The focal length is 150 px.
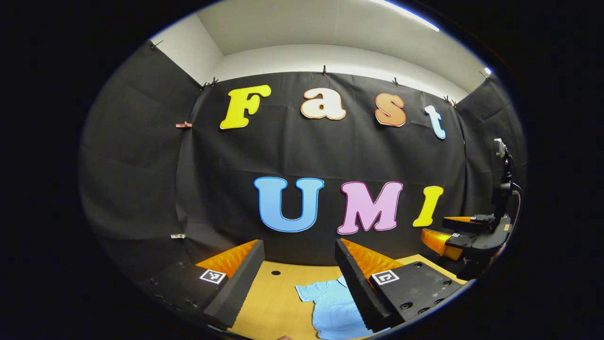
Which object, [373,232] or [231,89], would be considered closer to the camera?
[373,232]

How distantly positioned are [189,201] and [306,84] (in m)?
1.04

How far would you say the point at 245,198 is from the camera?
2.306ft

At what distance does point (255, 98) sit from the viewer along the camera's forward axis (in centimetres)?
76.2

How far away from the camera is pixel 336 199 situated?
69.2cm

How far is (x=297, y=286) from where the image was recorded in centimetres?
55.0

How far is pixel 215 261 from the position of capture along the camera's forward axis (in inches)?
3.36

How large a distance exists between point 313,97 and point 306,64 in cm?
40.4

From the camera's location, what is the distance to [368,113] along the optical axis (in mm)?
724

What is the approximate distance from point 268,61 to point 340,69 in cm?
55.7

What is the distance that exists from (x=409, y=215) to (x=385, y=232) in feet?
0.60

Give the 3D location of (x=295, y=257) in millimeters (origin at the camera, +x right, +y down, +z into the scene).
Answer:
(-34, 560, 756)

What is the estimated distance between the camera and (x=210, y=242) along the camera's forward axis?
65.6cm

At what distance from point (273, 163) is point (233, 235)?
20.54 inches

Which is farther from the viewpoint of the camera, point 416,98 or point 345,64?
point 345,64

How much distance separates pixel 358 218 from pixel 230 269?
2.358ft

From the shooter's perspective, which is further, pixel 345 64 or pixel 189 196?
pixel 345 64

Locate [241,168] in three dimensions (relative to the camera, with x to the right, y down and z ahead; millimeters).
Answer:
(-293, -22, 701)

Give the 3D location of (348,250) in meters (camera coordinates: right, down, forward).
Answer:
(0.041, 0.078, 0.112)

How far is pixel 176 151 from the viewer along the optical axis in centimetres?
62.5

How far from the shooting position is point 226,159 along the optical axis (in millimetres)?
705
